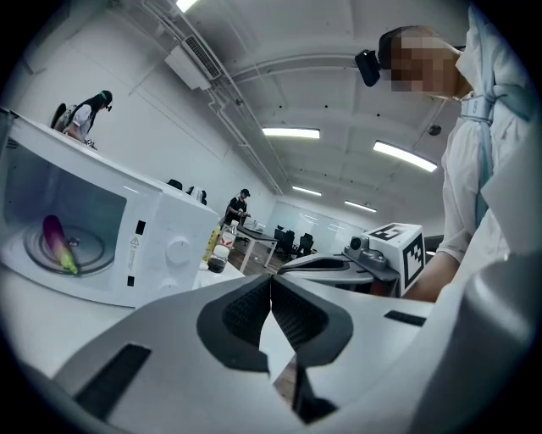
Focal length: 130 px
| depth reading for the surface at (311, 114) | 2.3 m |
| the surface at (257, 130) depth value | 3.1 m |
| Euclidean the surface at (163, 131)–the surface at (308, 263) | 3.0 m |
| range to the surface at (178, 165) | 2.2 m |
